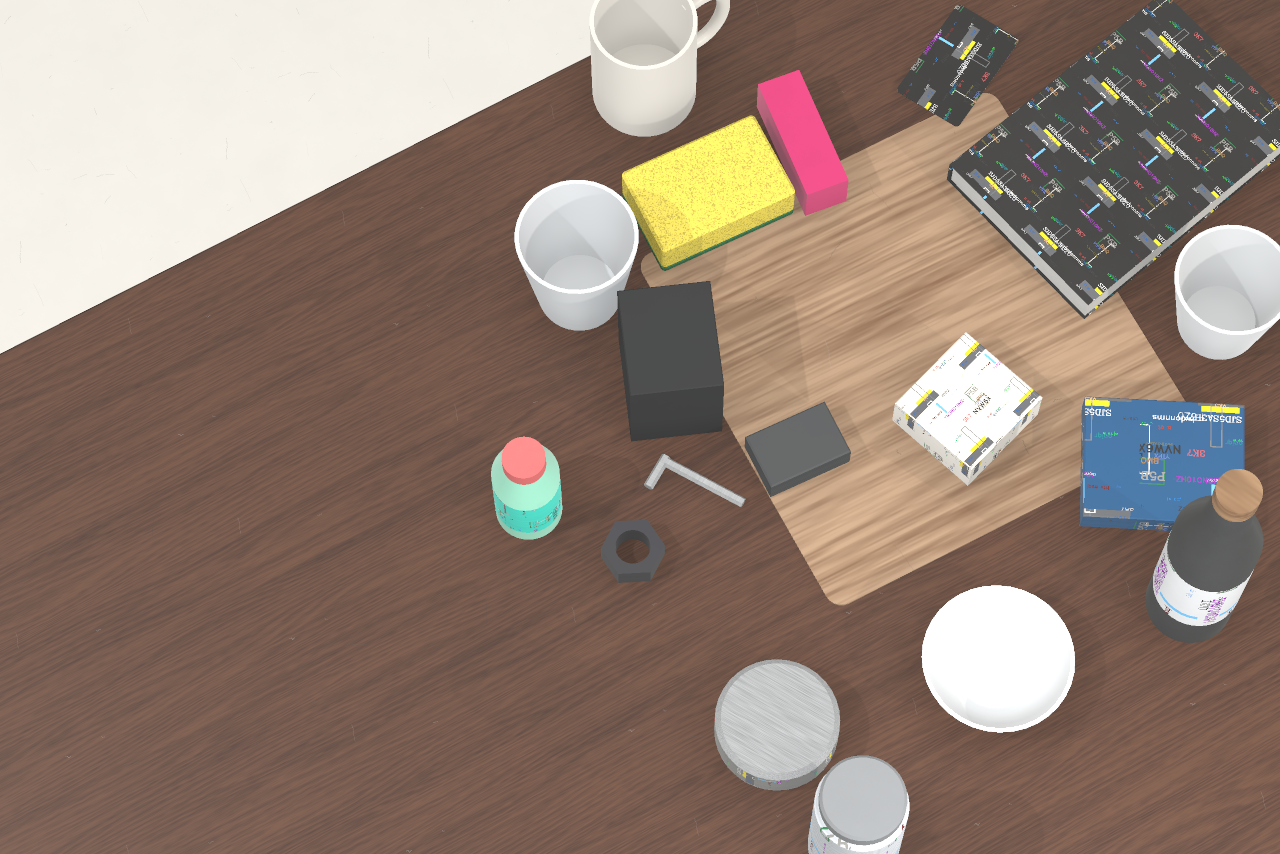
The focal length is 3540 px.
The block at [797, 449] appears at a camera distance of two hundred forty-seven centimetres.
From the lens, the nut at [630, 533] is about two hundred forty-six centimetres away.
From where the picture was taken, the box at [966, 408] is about two hundred forty-seven centimetres away.
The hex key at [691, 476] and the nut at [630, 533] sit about six centimetres from each other.
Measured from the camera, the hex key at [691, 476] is two hundred forty-nine centimetres away.
